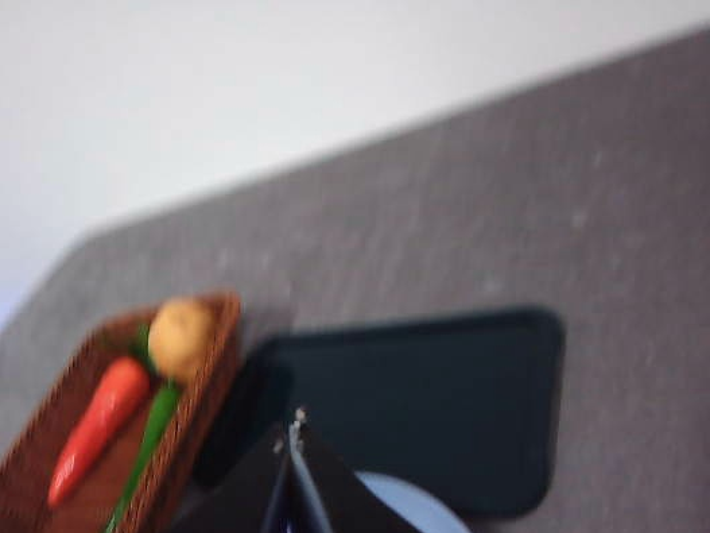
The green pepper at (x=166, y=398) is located 39.0 cm from the end effector's fingertips.
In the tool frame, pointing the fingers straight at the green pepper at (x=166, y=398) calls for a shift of 10.2 cm left and 17.1 cm down.
